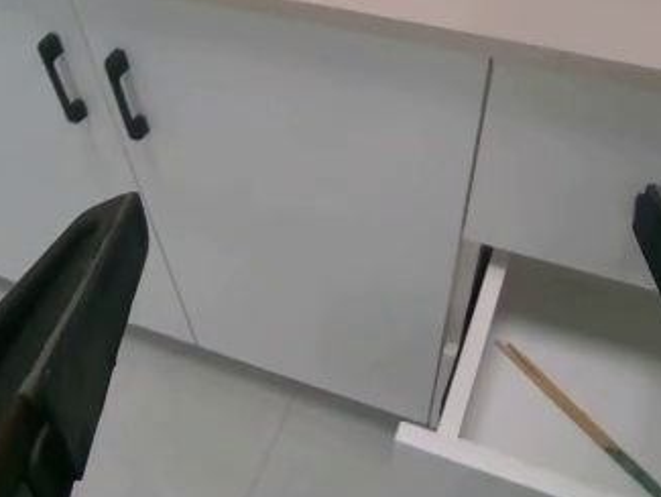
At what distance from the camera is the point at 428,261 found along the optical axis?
2.214 feet

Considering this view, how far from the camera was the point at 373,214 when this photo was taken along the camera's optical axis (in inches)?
25.61

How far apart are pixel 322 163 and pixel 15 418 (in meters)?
0.552

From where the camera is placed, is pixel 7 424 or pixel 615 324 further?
pixel 615 324

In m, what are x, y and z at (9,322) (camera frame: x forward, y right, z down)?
(0.093, -0.044, 0.010)

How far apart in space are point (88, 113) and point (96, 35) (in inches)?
4.35

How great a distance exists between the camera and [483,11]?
18.62 inches

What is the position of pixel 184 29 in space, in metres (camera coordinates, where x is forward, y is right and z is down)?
(0.562, -0.124, -0.182)

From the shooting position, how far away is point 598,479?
66.0cm

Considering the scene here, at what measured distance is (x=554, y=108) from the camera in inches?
19.24

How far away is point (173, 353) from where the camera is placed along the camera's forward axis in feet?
3.726

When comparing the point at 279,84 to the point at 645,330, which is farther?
the point at 645,330

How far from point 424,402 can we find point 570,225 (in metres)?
0.396

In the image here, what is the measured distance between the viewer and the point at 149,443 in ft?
3.450

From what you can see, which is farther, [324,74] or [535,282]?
[535,282]

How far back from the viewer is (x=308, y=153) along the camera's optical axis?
24.43 inches

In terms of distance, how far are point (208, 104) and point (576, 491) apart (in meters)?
0.446

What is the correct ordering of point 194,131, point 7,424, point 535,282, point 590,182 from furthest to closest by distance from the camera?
1. point 535,282
2. point 194,131
3. point 590,182
4. point 7,424

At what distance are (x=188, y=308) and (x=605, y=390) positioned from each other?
54.1cm

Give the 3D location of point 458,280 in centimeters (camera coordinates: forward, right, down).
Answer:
(68.3, 12.6, 3.1)

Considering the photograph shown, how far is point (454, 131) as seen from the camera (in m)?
0.538

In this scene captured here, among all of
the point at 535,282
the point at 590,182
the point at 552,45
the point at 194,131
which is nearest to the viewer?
the point at 552,45

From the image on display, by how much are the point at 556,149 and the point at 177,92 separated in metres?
0.338
